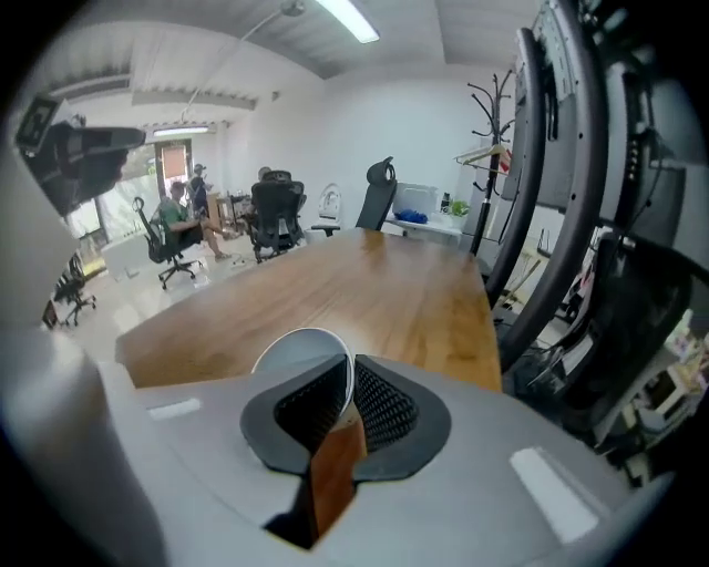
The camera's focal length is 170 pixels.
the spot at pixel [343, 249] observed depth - 0.570 m
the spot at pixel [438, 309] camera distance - 0.305 m
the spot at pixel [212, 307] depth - 0.268 m
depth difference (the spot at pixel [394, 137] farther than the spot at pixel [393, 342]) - 1.387 m
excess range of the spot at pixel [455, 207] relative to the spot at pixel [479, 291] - 0.557 m
